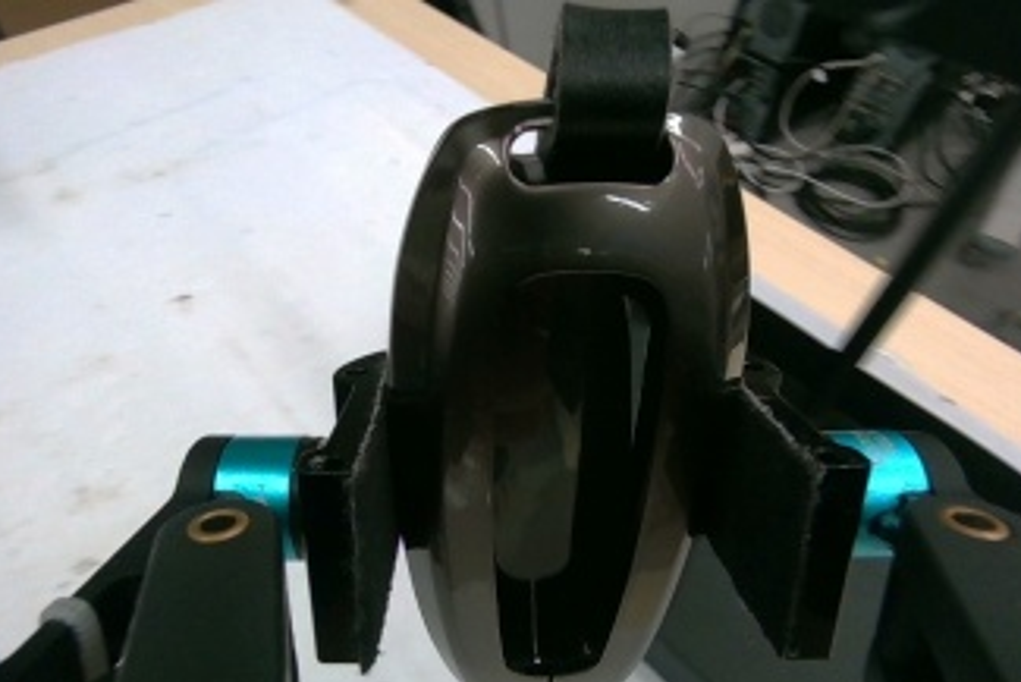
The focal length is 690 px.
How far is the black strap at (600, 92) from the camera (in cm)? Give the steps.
True span ≈ 1.2 cm
Edge pixels: (548, 92), (667, 92)
Apparent span = 667 − 548 = 119 px
Depth = focal length × true span / apparent span = 690 × 1.2 / 119 = 7.0 cm
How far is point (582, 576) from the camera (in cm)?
9.6
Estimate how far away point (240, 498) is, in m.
0.071
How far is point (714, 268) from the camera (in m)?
0.078
